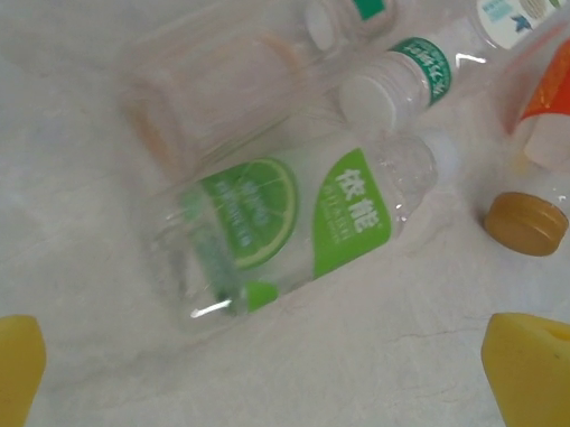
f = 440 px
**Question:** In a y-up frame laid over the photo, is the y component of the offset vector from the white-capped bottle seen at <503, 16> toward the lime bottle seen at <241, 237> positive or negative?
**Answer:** negative

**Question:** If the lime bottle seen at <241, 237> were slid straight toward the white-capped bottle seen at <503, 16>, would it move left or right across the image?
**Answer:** right

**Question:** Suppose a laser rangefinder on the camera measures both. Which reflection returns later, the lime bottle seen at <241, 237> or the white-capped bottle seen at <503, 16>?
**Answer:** the white-capped bottle

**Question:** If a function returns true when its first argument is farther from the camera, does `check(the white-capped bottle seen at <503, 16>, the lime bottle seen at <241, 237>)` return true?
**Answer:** yes

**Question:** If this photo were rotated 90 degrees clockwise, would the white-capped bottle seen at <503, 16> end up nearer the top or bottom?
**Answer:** bottom

